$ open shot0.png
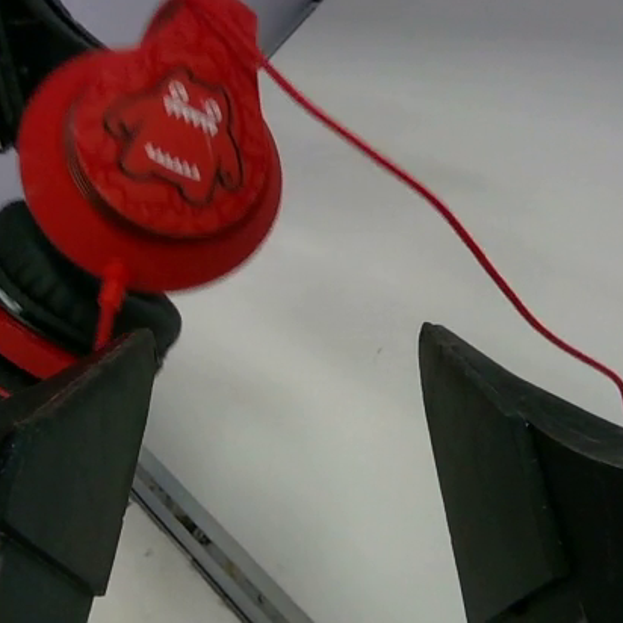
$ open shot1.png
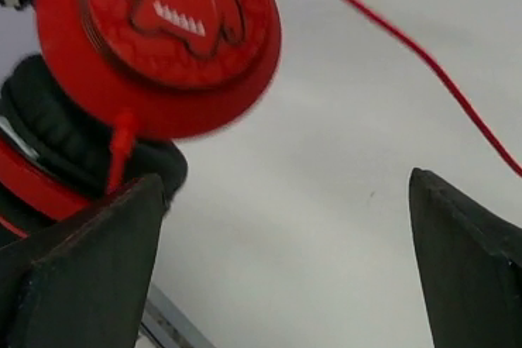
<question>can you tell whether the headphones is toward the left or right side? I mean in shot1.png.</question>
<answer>left</answer>
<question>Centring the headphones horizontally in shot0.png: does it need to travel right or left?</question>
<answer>right</answer>
